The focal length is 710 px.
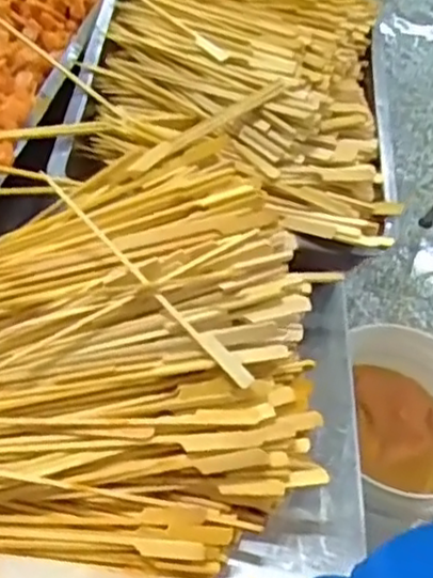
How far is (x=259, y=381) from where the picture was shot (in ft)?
1.531

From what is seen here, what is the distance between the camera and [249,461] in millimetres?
452

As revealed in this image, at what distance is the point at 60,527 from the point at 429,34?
2.588 metres

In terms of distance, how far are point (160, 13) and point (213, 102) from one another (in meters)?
0.144

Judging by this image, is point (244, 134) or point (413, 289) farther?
point (413, 289)

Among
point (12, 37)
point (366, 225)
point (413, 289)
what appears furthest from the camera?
point (413, 289)

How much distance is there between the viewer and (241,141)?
597mm

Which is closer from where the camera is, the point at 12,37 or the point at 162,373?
the point at 162,373

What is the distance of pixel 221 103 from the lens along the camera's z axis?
0.619 metres

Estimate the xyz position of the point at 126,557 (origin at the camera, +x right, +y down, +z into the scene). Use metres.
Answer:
(-0.057, 0.169, 0.449)

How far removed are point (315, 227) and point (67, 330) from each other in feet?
0.707

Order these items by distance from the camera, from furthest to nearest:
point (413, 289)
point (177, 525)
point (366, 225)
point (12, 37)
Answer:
1. point (413, 289)
2. point (12, 37)
3. point (366, 225)
4. point (177, 525)

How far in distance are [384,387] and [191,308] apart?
0.898 metres

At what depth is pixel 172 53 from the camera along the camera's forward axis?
65.6 cm

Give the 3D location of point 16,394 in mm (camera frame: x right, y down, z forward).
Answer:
(-131, 69, 459)

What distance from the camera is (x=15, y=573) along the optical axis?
43.9 cm

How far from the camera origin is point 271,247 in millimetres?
483

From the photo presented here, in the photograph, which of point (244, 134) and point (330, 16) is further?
point (330, 16)

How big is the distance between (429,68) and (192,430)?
7.449 feet

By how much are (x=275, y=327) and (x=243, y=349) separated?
25 mm

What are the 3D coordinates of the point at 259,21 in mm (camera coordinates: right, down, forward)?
(41, -255, 685)

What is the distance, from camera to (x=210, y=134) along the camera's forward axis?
0.612 m

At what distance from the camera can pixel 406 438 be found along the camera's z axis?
122.7cm
